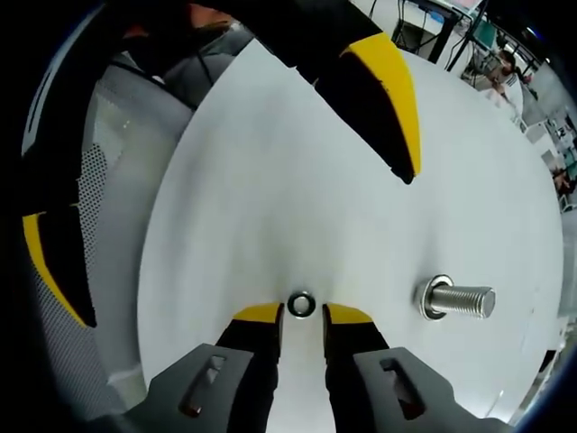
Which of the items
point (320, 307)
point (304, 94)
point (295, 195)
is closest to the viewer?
point (320, 307)

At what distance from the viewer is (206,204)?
0.462 ft

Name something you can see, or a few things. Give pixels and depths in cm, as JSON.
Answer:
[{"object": "washer", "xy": [301, 304], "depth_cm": 12.1}]

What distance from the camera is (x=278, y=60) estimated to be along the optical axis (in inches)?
7.55

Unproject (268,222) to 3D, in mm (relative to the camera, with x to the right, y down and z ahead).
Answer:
(-20, 1, 136)

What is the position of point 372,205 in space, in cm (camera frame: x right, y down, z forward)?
(5.9, -1.2, 13.8)

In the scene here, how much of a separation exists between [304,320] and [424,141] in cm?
20.3

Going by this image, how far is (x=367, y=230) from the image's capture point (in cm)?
13.3

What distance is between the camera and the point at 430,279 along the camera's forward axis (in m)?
0.11

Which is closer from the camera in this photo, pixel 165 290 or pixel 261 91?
pixel 165 290

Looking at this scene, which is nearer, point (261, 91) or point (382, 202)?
point (382, 202)

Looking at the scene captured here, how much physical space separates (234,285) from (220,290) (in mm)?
12

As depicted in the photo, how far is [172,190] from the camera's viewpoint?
0.14 meters

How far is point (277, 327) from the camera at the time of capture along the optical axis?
0.08 m

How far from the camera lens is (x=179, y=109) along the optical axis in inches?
6.19

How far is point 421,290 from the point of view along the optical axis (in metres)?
0.11

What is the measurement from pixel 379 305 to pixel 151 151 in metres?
0.24

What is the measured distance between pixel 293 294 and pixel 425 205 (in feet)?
0.43
